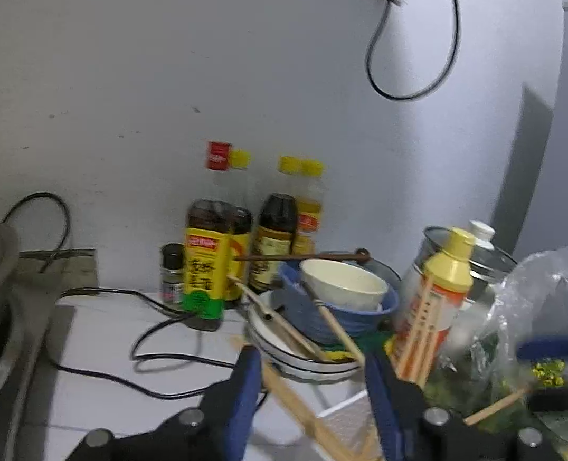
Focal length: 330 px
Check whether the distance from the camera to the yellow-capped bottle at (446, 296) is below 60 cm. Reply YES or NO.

YES

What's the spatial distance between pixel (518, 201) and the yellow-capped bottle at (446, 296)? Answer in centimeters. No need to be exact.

84

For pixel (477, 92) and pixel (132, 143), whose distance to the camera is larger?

pixel (477, 92)

